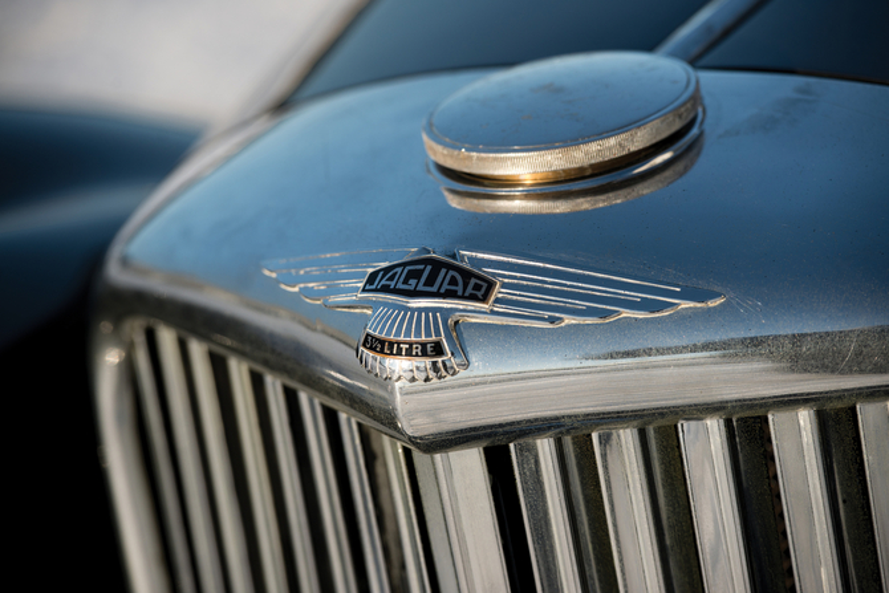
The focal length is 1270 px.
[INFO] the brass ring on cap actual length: 8.2 centimeters
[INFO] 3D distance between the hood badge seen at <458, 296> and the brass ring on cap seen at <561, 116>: 6.9 centimeters
